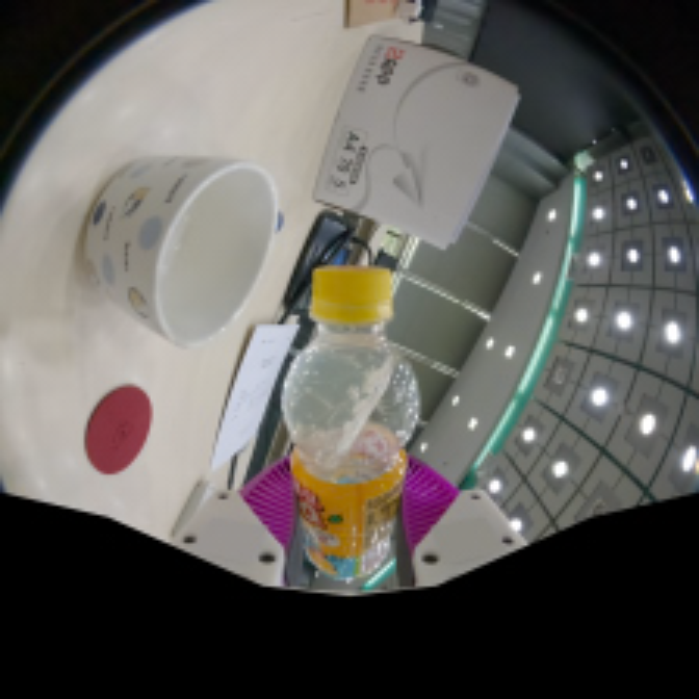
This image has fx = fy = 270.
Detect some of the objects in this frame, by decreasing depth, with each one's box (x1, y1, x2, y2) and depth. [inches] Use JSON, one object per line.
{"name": "black cable", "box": [278, 231, 353, 325], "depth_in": 19.8}
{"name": "white paper sheet", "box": [212, 325, 300, 468], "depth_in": 18.9}
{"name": "white paper cup", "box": [84, 156, 281, 346], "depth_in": 6.0}

